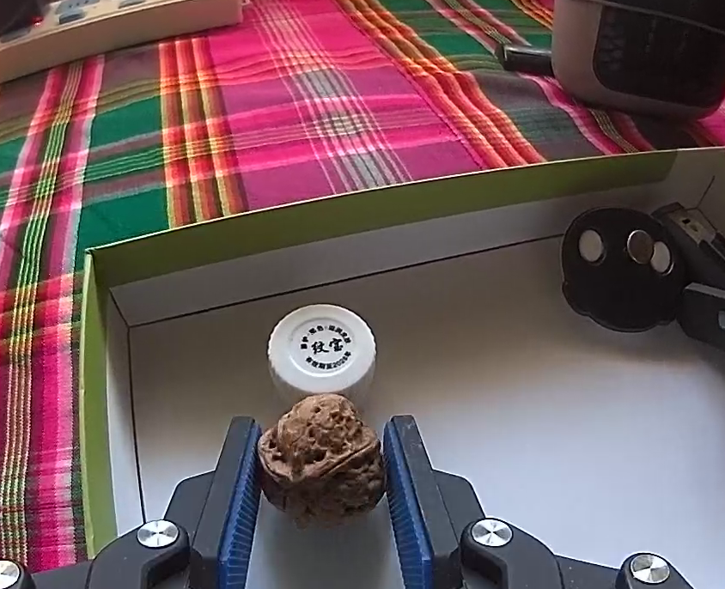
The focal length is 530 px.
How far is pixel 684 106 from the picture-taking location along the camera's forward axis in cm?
24.2

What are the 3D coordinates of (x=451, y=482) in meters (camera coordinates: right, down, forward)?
(0.017, 0.034, 0.092)

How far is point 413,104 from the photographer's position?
0.24 m

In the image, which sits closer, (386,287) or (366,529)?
(366,529)

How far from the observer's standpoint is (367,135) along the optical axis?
0.728 ft

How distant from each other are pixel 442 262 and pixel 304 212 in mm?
53

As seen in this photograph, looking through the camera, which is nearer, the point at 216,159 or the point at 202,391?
the point at 202,391

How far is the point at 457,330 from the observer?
0.16 metres

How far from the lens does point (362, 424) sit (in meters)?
0.11

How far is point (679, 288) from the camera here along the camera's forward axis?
156 millimetres

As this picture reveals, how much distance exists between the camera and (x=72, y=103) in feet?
0.80

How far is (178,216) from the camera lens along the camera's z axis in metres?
0.18

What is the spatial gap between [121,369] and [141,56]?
8.90 inches

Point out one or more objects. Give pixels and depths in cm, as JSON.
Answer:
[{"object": "power strip", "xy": [81, 31], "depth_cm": 26.7}, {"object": "white bottle cap", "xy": [322, 348], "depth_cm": 13.0}, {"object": "brown walnut", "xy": [320, 470], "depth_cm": 9.8}]

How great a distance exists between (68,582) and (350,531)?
2.77 inches

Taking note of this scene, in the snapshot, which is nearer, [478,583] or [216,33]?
[478,583]

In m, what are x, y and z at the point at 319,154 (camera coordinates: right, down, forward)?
(-0.017, -0.058, 0.211)

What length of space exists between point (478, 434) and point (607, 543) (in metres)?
0.05
